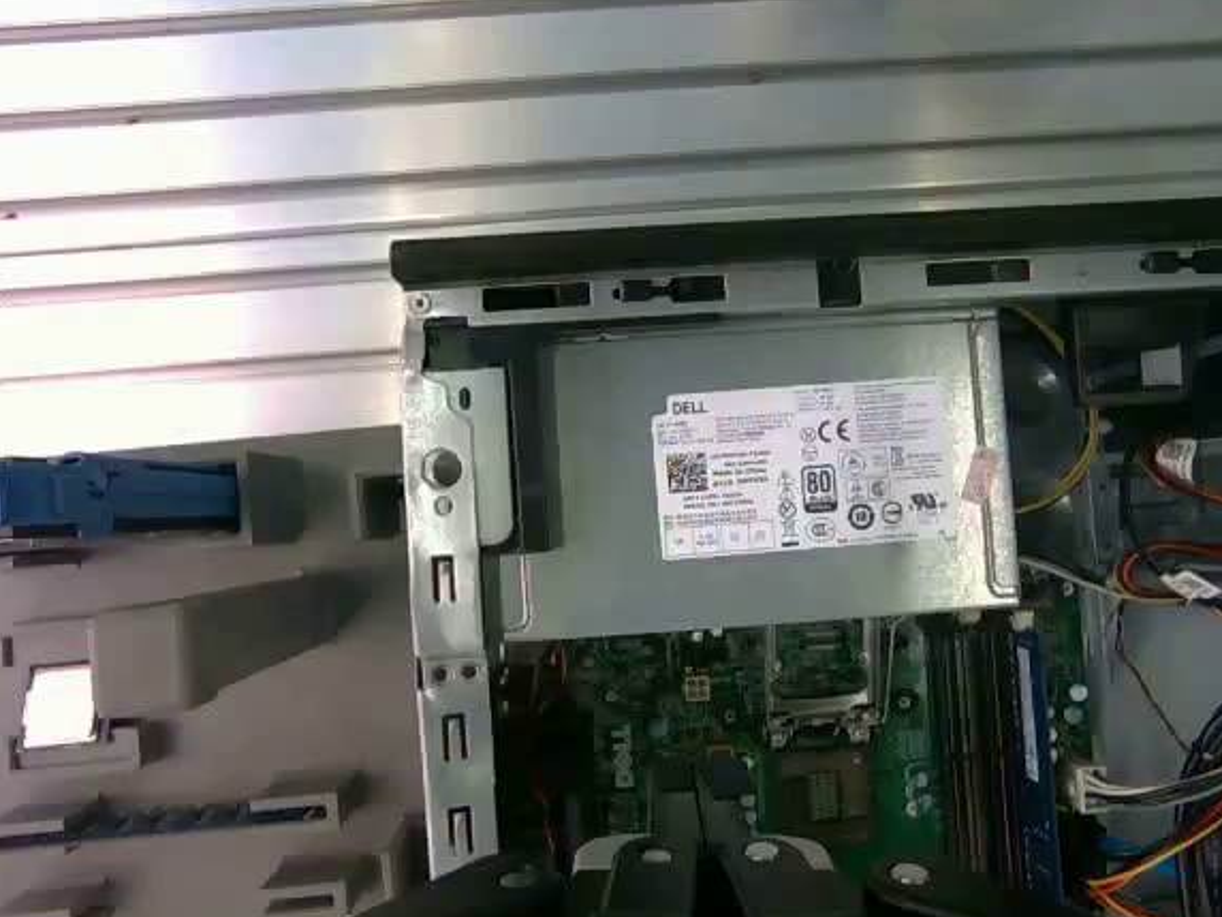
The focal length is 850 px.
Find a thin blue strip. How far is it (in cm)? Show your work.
Position in the image: (110, 496)
Edge pixels: (110, 456), (110, 533)
Span in the image = 533 - 456 = 77 px
True span ≈ 2.3 cm
Distance from the camera = focal length · true span / span in the image = 850 · 2.3 / 77 = 25.4 cm
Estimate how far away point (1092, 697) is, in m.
0.37
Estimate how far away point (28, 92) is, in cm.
38.2
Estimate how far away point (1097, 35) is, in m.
0.40
